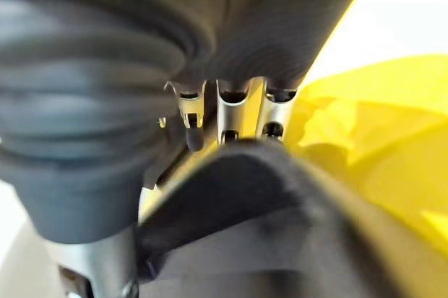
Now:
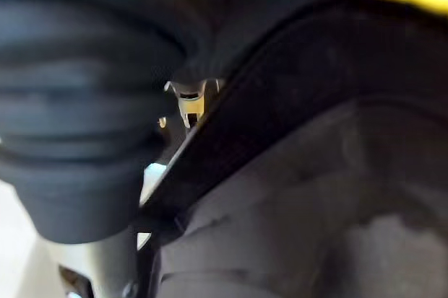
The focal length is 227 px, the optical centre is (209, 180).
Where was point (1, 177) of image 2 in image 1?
on the gripper
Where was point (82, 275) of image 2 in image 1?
on the gripper
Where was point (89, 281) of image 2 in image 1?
on the gripper
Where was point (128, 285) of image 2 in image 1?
on the gripper
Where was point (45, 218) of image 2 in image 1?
on the gripper
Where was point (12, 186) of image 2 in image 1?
on the gripper
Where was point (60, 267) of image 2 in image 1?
on the gripper
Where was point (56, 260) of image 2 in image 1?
on the gripper
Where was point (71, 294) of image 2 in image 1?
on the gripper
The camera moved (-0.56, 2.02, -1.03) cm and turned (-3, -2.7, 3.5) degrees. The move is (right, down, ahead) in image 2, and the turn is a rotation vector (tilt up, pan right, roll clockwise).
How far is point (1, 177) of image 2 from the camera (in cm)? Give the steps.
Match in image 1: it moves with the camera, so can't triangulate
Estimated depth ≈ 6.3 cm
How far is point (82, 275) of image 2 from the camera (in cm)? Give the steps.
Match in image 1: it moves with the camera, so can't triangulate
Estimated depth ≈ 9.2 cm
